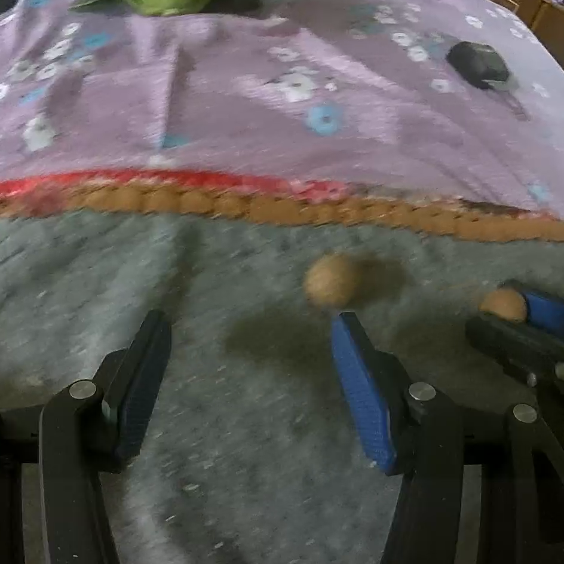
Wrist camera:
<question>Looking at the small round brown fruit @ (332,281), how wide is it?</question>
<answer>I'd estimate 2.0 cm.</answer>
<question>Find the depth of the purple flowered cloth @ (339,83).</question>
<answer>Estimated at 21.1 cm.</answer>
